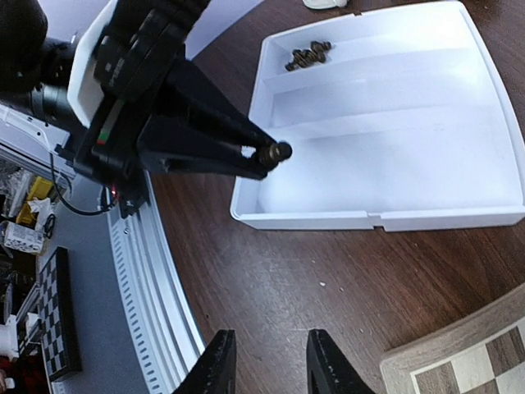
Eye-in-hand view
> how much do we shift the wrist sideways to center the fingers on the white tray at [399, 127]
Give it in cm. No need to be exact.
Roughly 13 cm to the right for the white tray at [399, 127].
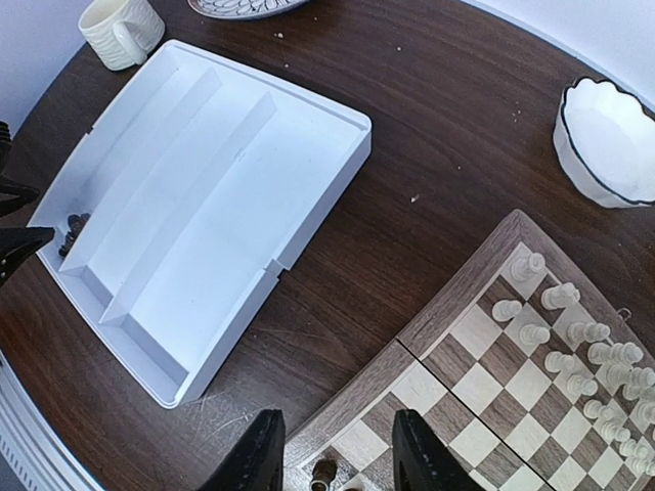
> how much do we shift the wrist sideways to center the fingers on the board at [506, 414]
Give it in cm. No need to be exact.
Roughly 13 cm to the right for the board at [506, 414].
